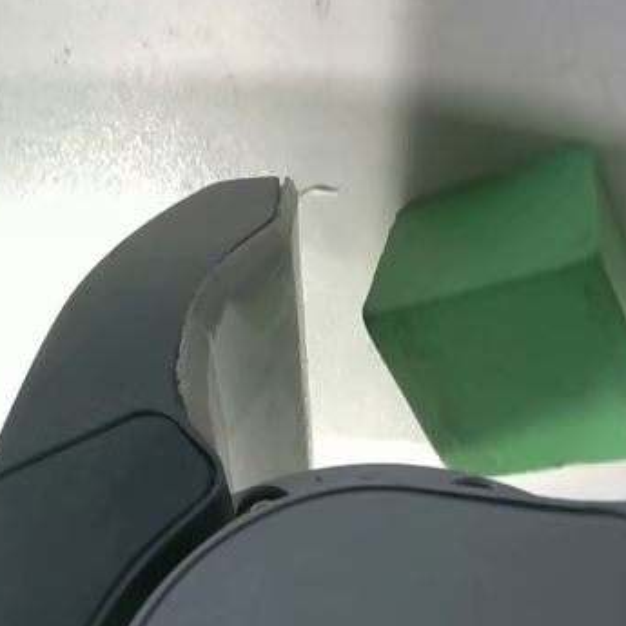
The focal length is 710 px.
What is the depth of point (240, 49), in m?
0.144
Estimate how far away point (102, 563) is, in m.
0.061
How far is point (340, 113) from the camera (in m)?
0.144
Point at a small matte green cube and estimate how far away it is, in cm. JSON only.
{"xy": [523, 309], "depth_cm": 10.5}
